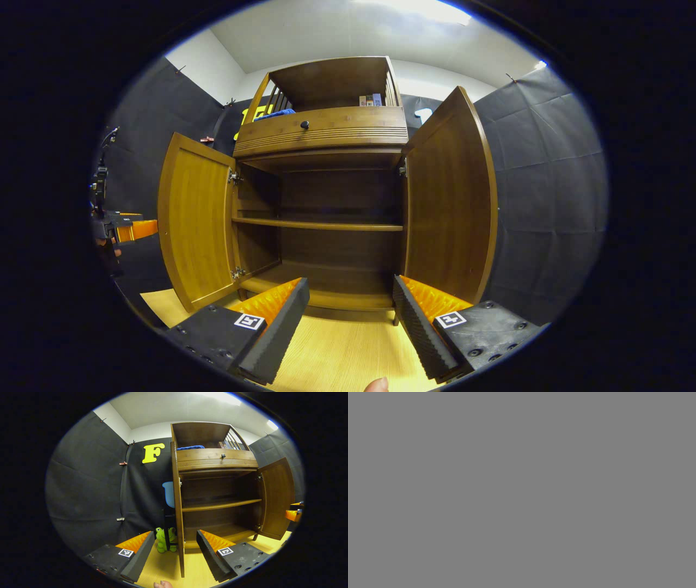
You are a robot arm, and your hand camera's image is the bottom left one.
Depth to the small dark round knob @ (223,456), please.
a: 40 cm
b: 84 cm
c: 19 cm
a
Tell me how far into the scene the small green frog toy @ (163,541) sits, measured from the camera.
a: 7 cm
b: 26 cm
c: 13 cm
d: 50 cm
d
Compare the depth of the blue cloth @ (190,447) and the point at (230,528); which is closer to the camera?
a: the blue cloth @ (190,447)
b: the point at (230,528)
a
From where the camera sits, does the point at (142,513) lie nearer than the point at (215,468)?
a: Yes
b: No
b
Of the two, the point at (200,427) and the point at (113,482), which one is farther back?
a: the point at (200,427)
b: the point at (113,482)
b
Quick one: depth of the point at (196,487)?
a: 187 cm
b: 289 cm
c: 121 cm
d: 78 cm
d
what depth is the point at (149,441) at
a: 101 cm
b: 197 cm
a
